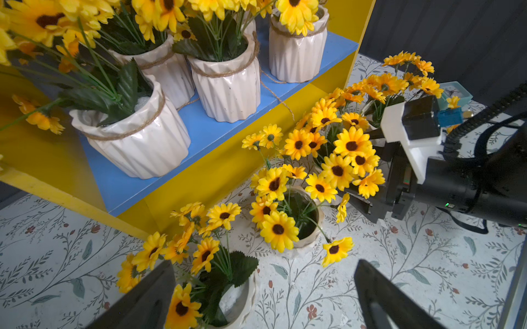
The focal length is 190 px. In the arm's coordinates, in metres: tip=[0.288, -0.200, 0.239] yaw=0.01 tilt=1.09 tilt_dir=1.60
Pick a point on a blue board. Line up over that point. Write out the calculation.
Blue board: at (123, 190)
Where the gripper would land: (271, 293)
Error right in the picture: about -0.169 m
Error up in the picture: about 0.091 m
Picture right, in the arm's axes = (cos(yaw), sin(yaw)) = (cos(0.01), sin(0.01)) = (1.000, 0.010)
Picture up, in the arm's axes = (-sin(yaw), cos(yaw)) = (-0.010, 1.000)
Move = error right * picture right + error up * picture up = -0.169 * (1.000, 0.010) + 0.091 * (-0.010, 1.000) = (-0.170, 0.089) m
Goal = tip + move = (0.288, -0.200) + (-0.170, 0.089) = (0.118, -0.111) m
Length of the move = sqrt((-0.170)^2 + 0.089^2) = 0.192 m
Already lined up (within 0.02 m)? 0.192 >= 0.02, so no
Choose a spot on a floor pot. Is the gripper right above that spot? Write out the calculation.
Floor pot: at (227, 81)
Where the gripper would land: (271, 293)
Error right in the picture: about -0.042 m
Error up in the picture: about 0.189 m
Picture right, in the arm's axes = (cos(yaw), sin(yaw)) = (cos(0.01), sin(0.01)) = (1.000, 0.010)
Picture up, in the arm's axes = (-sin(yaw), cos(yaw)) = (-0.010, 1.000)
Move = error right * picture right + error up * picture up = -0.042 * (1.000, 0.010) + 0.189 * (-0.010, 1.000) = (-0.044, 0.189) m
Goal = tip + move = (0.288, -0.200) + (-0.044, 0.189) = (0.244, -0.011) m
Length of the move = sqrt((-0.044)^2 + 0.189^2) = 0.194 m
Lined up (within 0.02 m)? 0.194 >= 0.02, so no
